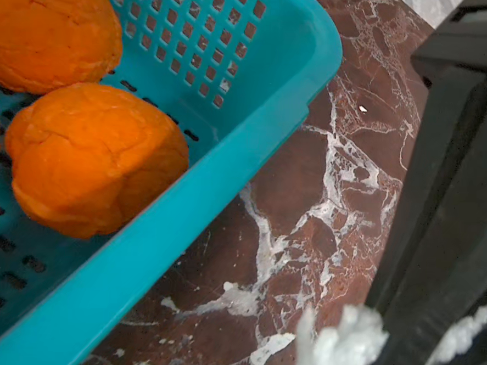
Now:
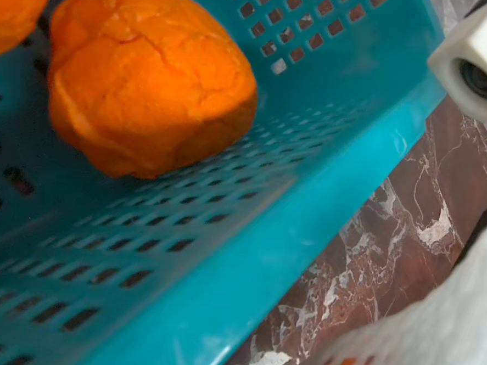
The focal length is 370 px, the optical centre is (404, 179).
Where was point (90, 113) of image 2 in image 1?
[44, 201]
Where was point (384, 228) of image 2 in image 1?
[371, 202]
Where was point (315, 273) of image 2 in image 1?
[306, 261]
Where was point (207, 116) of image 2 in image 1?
[126, 171]
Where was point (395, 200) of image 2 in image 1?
[379, 174]
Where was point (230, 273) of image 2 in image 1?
[89, 284]
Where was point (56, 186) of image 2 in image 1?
[61, 258]
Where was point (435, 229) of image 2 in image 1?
hidden
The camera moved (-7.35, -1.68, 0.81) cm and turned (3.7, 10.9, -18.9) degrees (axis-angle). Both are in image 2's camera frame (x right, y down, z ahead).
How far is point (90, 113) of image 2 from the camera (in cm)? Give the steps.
Match in image 1: (44, 201)
Lens distortion: small
Corrected for the turn = (44, 201) rotated by (-3.7, -10.9, 18.9) degrees = (-110, 73)
Disparity in x = -110 - 90 = -200 px
Pixels from centre = -110 - 404 = -514 px
Depth = (focal length * move right - pixels from centre * move ahead) / disparity = (370 * (-7.35) - (-514) * 0.81) / (-200) = (-2719.5 - (-416.34)) / (-200) = -2303.16 / (-200) = 11.5 cm
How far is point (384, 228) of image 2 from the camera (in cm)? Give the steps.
Match in image 1: (371, 202)
Lens distortion: small
Corrected for the turn = (371, 202) rotated by (-3.7, -10.9, 18.9) degrees = (289, 203)
Disparity in x = 289 - 384 = -95 px
Pixels from centre = 289 - 404 = -115 px
Depth = (focal length * move right - pixels from centre * move ahead) / disparity = (370 * (-7.35) - (-115) * 0.81) / (-95) = (-2719.5 - (-93.15)) / (-95) = -2626.35 / (-95) = 27.6 cm
